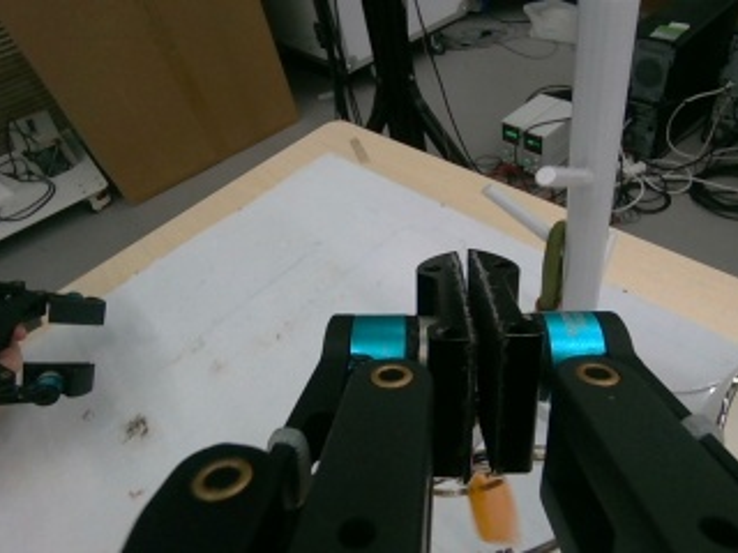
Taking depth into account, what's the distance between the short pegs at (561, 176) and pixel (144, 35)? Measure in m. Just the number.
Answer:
1.79
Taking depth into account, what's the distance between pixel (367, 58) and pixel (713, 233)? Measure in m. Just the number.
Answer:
1.45
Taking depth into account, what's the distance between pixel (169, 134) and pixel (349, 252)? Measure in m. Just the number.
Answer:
1.58
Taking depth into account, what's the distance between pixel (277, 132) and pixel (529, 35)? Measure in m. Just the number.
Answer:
1.22
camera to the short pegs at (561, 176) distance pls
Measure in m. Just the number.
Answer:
0.20
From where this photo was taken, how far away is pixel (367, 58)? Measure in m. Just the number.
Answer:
2.05
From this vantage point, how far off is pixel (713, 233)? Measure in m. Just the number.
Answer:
1.22
